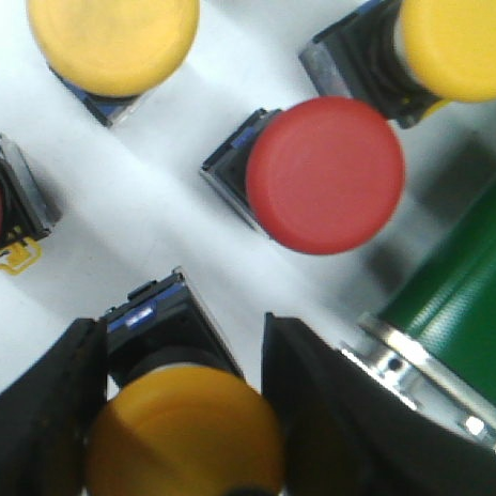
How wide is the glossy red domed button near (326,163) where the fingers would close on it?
3.8 centimetres
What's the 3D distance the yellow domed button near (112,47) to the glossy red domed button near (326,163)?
5.6 centimetres
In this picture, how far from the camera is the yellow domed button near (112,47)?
11.8 centimetres
